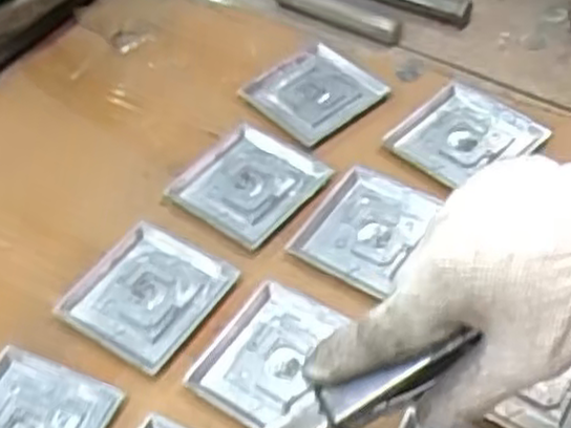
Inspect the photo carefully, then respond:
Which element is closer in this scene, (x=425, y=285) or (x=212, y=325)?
(x=425, y=285)

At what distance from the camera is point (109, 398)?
47.3 centimetres

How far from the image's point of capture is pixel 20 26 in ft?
2.27

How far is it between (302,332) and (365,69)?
0.836 feet

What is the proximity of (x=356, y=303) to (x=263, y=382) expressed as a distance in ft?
0.26

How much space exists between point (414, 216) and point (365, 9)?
24.1 cm

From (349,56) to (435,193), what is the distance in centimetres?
17.8

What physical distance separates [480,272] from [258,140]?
1.026 feet

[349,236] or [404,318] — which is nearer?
[404,318]

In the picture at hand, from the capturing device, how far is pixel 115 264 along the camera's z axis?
543 mm

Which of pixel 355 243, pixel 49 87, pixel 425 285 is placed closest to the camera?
pixel 425 285

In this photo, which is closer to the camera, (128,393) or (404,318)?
(404,318)

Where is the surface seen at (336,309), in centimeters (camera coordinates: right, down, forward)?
(3.2, 6.1, 50.1)

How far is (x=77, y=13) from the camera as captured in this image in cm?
74.1

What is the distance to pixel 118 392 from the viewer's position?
0.48 m

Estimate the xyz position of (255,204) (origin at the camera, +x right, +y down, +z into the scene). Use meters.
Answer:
(-0.021, -0.007, 0.565)

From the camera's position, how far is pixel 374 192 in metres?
0.56

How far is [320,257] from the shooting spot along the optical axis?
527mm

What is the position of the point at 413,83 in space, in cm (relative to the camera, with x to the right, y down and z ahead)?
(10.3, -10.5, 63.5)

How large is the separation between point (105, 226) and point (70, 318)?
0.273ft

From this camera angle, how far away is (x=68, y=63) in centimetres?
70.8

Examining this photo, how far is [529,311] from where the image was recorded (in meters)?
0.32

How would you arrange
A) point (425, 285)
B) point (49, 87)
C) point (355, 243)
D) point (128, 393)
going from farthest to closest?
point (49, 87), point (355, 243), point (128, 393), point (425, 285)
